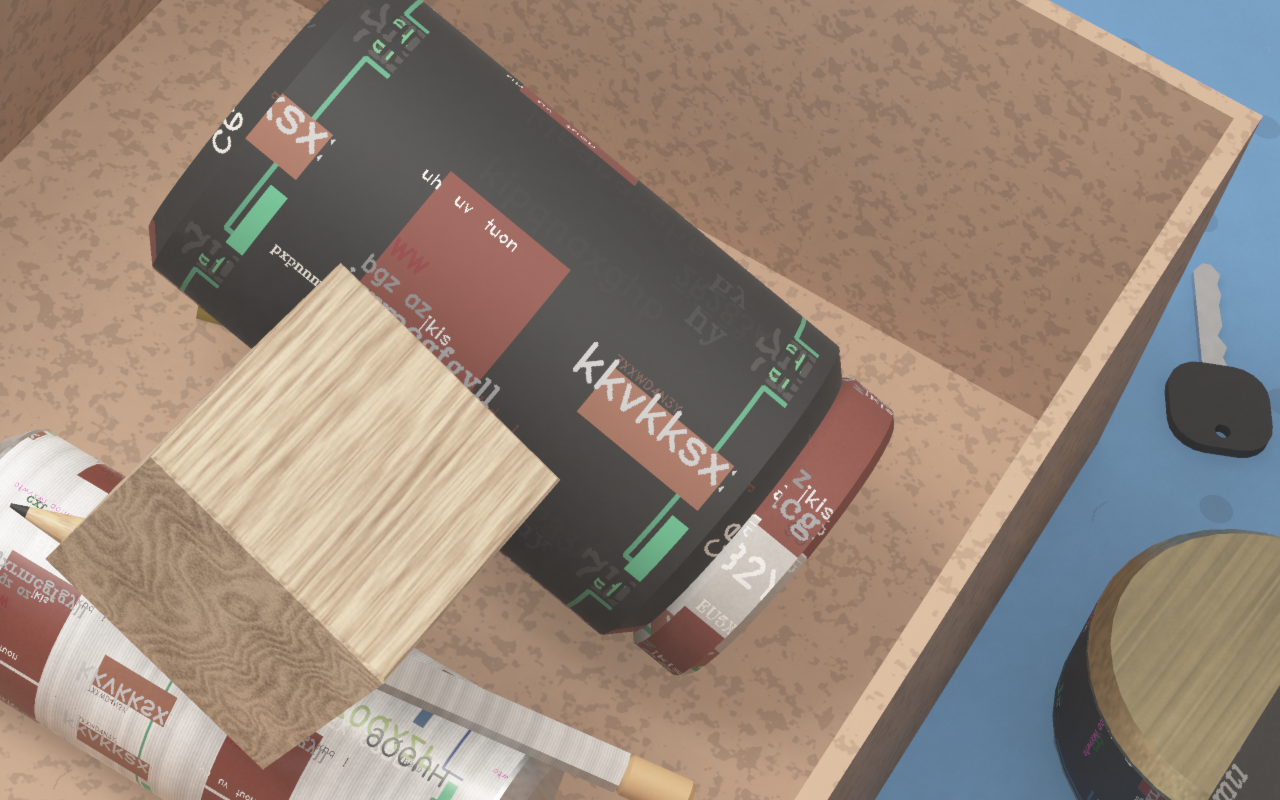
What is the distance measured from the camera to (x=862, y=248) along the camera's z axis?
0.855m

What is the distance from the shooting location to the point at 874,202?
842mm

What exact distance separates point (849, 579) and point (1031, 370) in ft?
0.241

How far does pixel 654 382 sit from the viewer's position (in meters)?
0.736

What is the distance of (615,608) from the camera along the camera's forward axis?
75.4 cm

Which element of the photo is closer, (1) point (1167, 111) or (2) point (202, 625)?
(2) point (202, 625)

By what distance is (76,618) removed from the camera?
0.717m

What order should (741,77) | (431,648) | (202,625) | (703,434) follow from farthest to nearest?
(741,77), (431,648), (703,434), (202,625)

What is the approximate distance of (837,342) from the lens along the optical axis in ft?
2.839

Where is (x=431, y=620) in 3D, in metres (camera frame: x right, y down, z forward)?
(-0.039, 0.041, 0.662)

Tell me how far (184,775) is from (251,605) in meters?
0.070

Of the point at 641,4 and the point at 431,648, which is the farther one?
the point at 641,4

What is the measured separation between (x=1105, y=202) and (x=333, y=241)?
0.605ft

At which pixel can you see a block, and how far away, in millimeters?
[305, 521], 657 millimeters

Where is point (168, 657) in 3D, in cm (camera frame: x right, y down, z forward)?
(-9.2, 5.0, 69.2)

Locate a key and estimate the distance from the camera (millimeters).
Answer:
(1216, 388), 881 millimeters

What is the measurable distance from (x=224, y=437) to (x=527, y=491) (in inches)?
2.44

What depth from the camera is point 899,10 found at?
31.45 inches

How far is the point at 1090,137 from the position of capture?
2.610 feet
